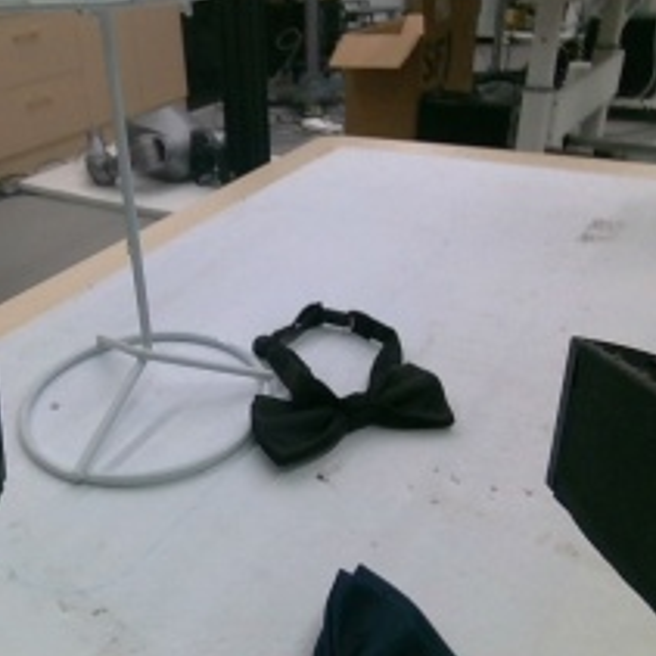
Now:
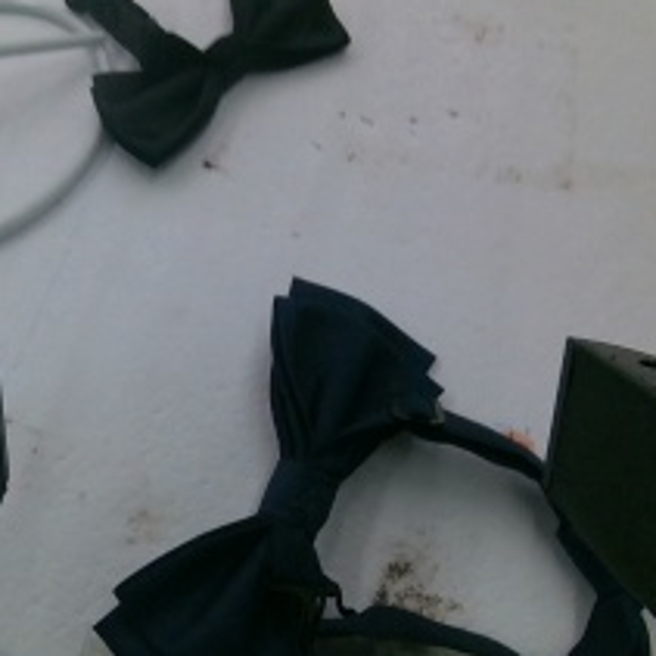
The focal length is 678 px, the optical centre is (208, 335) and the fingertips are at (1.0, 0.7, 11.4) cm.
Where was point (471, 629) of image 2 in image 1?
out of view
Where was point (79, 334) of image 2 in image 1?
[181, 566]
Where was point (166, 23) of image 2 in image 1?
[318, 375]
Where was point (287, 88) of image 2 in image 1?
[398, 442]
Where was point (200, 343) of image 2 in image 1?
[272, 600]
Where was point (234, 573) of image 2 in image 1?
out of view
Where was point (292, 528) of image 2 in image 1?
out of view
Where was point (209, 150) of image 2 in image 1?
[325, 468]
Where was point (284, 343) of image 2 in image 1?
[335, 607]
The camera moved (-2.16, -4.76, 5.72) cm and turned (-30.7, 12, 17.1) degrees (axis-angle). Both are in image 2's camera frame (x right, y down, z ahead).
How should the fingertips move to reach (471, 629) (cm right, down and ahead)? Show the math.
Same point in image 1: out of view, so can't triangulate
Depth ≈ 16.7 cm
Right of the camera = (x − centre x) × depth / focal length = (471 − 208) × 16.7 / 678 = 6.5 cm
Down from the camera = (y − centre y) × depth / focal length = (629 − 335) × 16.7 / 678 = 7.2 cm
Offset = (right, down, depth) − fingertips = (6.5, 7.2, 16.7) − (1.0, 0.7, 11.4) = (5.5, 6.5, 5.3) cm
Between the fingers? no
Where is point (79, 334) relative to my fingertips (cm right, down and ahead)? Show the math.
Same point in image 1: (181, 566)
Lens distortion: small
Corrected for the turn = (181, 566) rotated by (30.7, -12, -17.1) degrees = (52, 217)
Disparity in y = 217 − 334 = -117 px
Pixels from centre = 217 − 335 = -118 px
Depth = (focal length × move down − pixels from centre × move ahead) / disparity = (678 × (-4.76) − (-118) × 5.72) / (-117) = (-3227.28 − (-674.96)) / (-117) = -2552.32 / (-117) = 21.8 cm
Right of the camera = (x − centre x) × depth / focal length = (79 − 208) × 21.8 / 678 = -4.1 cm
Down from the camera = (y − centre y) × depth / focal length = (334 − 335) × 21.8 / 678 = 0.0 cm
Offset = (right, down, depth) − fingertips = (-4.1, 0.0, 21.8) − (1.0, 0.7, 11.4) = (-5.1, -0.7, 10.4) cm
Between the fingers? no
